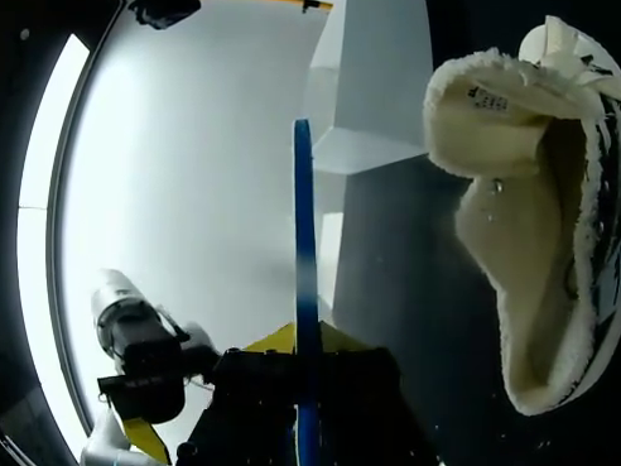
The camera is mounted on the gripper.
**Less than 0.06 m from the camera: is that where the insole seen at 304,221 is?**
No

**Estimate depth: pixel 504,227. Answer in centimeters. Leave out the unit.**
12.0

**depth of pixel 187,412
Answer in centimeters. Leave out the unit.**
140.3

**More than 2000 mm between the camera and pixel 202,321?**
No

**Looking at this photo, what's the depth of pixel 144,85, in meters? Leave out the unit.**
1.329

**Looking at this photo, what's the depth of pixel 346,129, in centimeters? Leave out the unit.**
29.6

